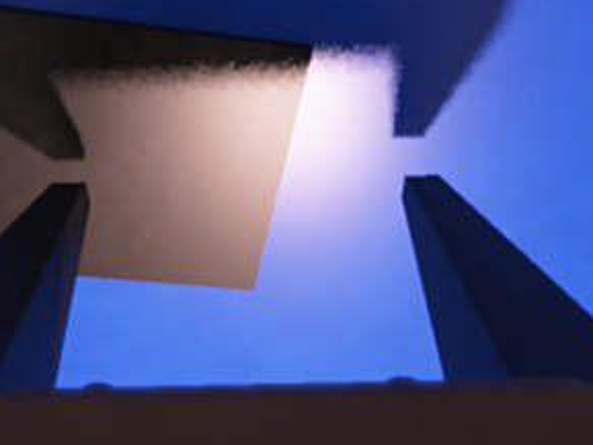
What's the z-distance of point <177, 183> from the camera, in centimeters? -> I'd say 14.0 centimeters.
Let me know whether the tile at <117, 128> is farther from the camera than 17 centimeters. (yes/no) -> no
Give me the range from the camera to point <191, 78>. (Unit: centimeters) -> Around 12.0 centimeters.
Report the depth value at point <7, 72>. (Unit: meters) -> Looks like 0.115 meters.
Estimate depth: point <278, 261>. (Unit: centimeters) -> Point <278, 261> sits about 16.5 centimeters away.
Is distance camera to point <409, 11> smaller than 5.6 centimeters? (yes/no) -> no
